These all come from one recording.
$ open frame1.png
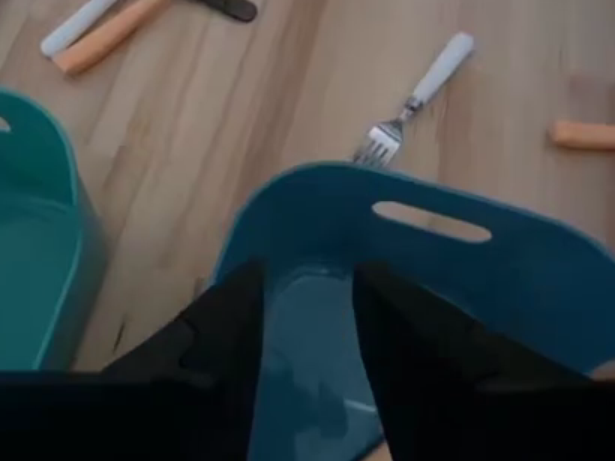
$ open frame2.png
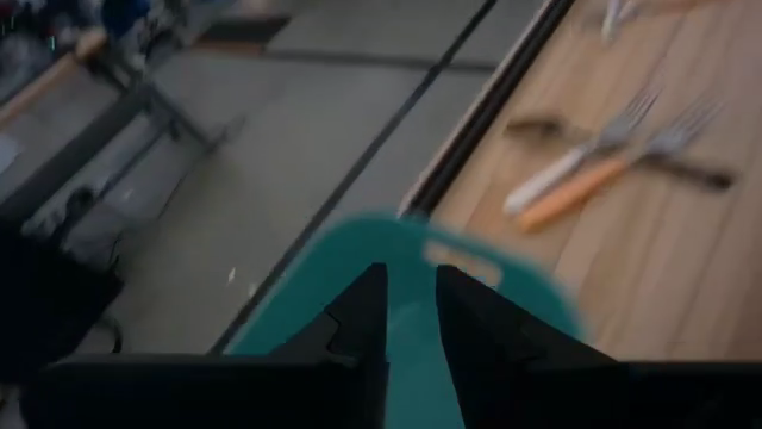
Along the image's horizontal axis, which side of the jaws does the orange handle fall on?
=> Right.
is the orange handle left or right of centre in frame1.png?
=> Left.
